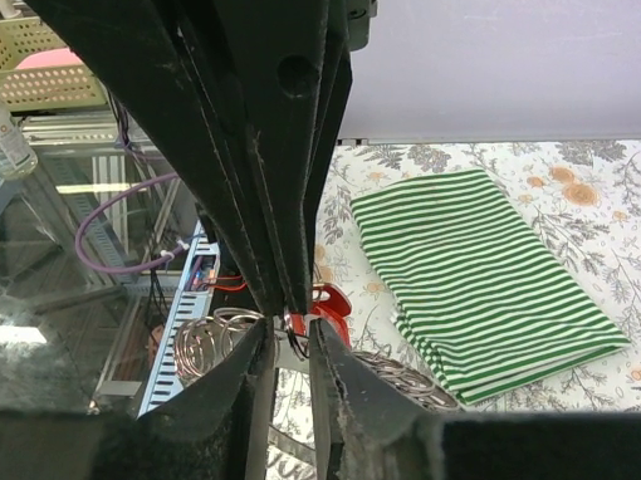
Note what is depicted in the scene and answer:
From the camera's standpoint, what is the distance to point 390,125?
795 millimetres

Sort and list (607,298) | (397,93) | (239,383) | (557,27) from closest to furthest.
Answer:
1. (239,383)
2. (607,298)
3. (557,27)
4. (397,93)

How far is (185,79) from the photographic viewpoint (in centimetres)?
9.5

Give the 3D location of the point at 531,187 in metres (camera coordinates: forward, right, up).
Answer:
(0.655, 0.273, 0.067)

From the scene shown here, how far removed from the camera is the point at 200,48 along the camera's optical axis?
9.1cm

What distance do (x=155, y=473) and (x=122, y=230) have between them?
66.9 centimetres

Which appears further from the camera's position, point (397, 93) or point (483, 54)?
point (397, 93)

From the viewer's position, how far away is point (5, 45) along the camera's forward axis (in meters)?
0.982

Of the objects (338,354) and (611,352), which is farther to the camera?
(611,352)

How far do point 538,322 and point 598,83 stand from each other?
41.8 cm

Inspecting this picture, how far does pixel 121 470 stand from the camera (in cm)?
3.1

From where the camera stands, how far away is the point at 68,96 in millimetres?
856

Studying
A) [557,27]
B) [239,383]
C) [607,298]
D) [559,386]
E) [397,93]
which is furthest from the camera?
[397,93]

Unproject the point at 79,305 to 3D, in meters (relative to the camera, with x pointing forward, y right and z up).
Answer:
(0.567, -0.287, -0.078)

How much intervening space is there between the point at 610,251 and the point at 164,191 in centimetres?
57.7

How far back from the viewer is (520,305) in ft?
1.706

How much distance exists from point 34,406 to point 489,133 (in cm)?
72.7

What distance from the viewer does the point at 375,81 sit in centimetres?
74.4

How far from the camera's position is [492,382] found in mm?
460

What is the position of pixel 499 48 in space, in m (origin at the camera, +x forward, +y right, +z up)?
(0.699, 0.245, 0.263)

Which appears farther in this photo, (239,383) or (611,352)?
(611,352)

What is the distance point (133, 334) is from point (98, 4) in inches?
19.96

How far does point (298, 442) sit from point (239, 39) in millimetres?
417
